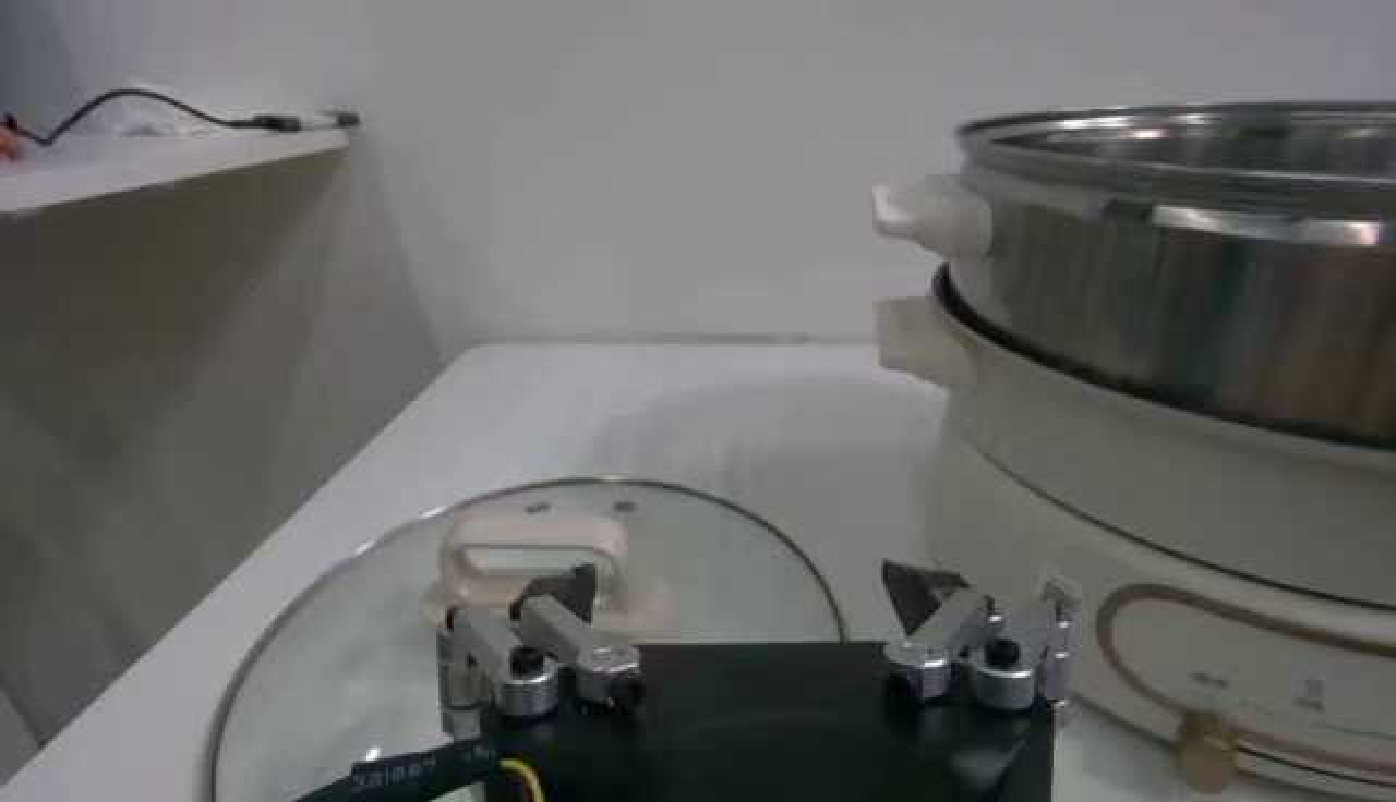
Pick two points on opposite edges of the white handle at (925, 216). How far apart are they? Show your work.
Actual size: about 4.6 cm
Edge pixels: (875, 216), (991, 216)
Size in the image = 991 - 875 = 116 px
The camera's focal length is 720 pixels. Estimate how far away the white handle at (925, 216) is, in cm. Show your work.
Depth = focal length * actual size / size in the image = 720 * 4.6 / 116 = 28.6 cm
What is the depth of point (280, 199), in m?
0.685
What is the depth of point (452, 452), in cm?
52.9
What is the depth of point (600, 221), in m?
0.667
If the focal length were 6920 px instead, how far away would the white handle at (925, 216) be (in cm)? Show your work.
Depth = focal length * actual size / size in the image = 6920 * 4.6 / 116 = 274.4 cm
